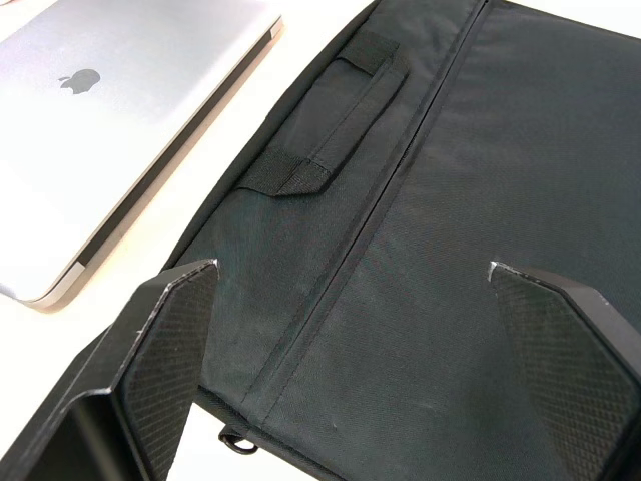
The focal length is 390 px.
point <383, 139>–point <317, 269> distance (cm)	10.3
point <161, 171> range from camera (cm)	26.8
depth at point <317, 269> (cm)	21.2
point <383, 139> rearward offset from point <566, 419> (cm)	18.4
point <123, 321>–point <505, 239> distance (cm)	20.5
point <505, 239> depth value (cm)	21.8
